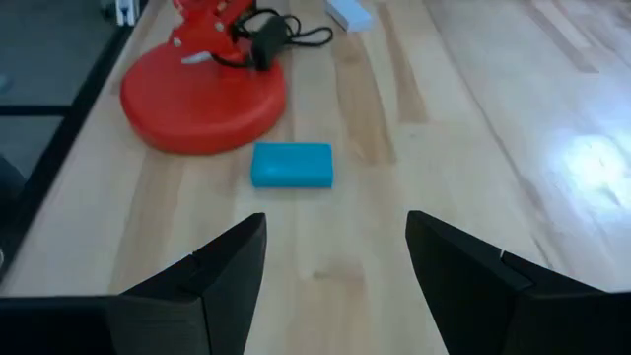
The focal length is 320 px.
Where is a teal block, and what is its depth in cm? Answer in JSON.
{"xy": [292, 165], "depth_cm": 24.8}
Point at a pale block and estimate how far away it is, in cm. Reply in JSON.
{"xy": [347, 15], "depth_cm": 38.7}
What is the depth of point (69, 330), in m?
0.035
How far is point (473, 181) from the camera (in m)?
0.266
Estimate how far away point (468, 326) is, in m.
0.073
